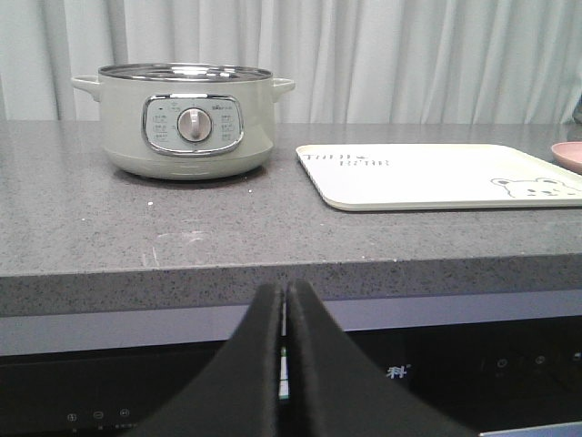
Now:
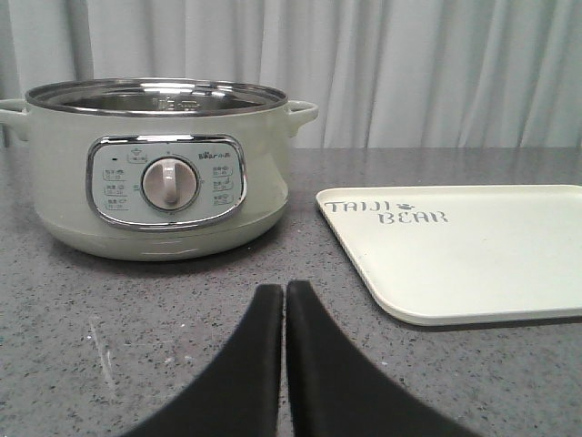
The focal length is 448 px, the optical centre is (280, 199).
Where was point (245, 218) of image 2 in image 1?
[241, 152]
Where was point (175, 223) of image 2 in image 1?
[197, 151]
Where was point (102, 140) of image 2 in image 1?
[152, 97]
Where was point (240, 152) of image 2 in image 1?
[239, 107]
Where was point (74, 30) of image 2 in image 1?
[113, 28]
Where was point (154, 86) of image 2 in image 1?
[180, 68]
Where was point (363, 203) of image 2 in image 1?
[330, 155]
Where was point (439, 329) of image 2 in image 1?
[360, 212]
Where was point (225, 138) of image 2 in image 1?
[229, 97]
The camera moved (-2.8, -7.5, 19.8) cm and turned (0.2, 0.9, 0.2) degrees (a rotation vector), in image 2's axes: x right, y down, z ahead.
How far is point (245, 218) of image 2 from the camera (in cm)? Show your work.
In image 1: (241, 152)
Lens distortion: small
Without the rotation = (241, 152) rotated by (-0.2, -0.9, -0.2) degrees = (234, 154)
Shift in y = 154 − 218 = -64 px
Pixels from centre = 154 − 199 = -45 px
Depth = (focal length × move down − pixels from centre × move ahead) / shift = (448 × (-7.5) − (-45) × 19.8) / (-64) = (-3360 − (-891)) / (-64) = -2469 / (-64) = 38.6 cm
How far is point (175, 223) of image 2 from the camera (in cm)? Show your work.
In image 1: (197, 151)
Lens distortion: small
Without the rotation = (197, 151) rotated by (-0.2, -0.9, -0.2) degrees = (190, 153)
Shift in y = 153 − 223 = -70 px
Pixels from centre = 153 − 199 = -46 px
Depth = (focal length × move down − pixels from centre × move ahead) / shift = (448 × (-7.5) − (-46) × 19.8) / (-70) = (-3360 − (-910.8)) / (-70) = -2449.2 / (-70) = 35.0 cm
